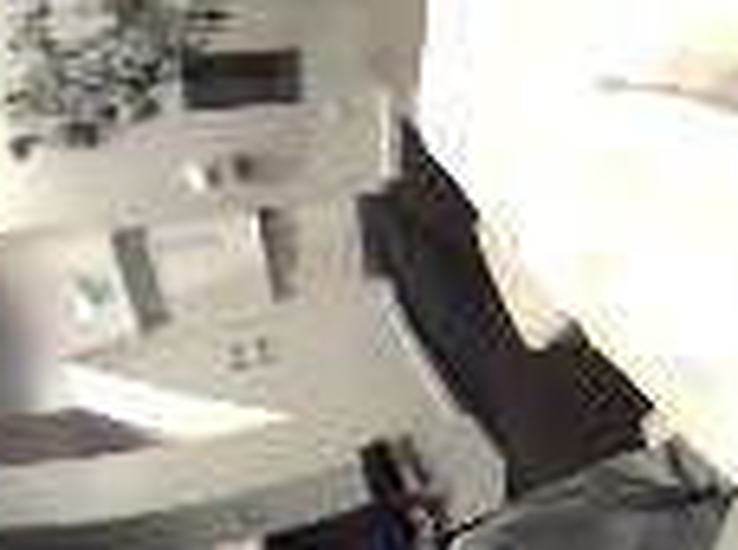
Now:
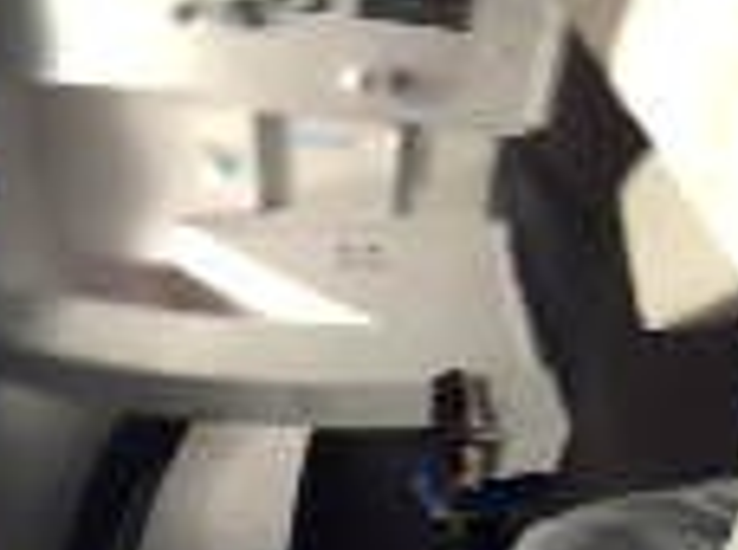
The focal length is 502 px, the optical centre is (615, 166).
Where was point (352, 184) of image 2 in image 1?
[225, 281]
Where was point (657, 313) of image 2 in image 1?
[532, 336]
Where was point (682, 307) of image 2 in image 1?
[554, 323]
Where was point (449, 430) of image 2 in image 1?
[392, 500]
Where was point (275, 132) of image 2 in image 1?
[134, 248]
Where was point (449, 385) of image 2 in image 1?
[378, 456]
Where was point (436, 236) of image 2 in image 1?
[323, 312]
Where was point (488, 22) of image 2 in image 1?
[320, 86]
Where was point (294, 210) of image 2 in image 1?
[176, 322]
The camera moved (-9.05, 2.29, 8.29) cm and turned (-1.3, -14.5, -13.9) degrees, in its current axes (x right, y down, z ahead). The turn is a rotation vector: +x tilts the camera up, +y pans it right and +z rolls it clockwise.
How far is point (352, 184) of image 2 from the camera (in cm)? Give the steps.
Match in image 1: (225, 281)
Lens distortion: too large to triangulate
Estimated depth ≈ 336.0 cm
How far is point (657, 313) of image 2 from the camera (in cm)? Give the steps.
Match in image 1: (532, 336)
Lens distortion: too large to triangulate
Estimated depth ≈ 124.2 cm
